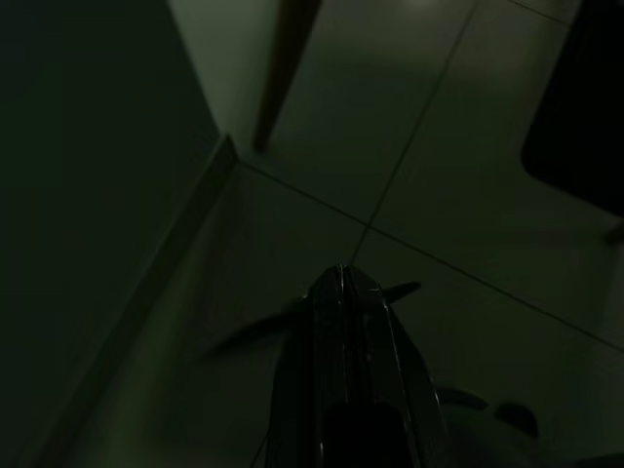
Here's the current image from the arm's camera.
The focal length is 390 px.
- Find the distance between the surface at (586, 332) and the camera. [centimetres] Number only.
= 67.6
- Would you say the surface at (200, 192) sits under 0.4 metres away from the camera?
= no
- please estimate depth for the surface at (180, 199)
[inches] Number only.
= 23.2
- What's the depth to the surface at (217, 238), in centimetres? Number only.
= 69.0
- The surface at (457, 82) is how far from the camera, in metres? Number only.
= 0.802
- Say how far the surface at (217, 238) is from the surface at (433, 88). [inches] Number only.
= 21.0
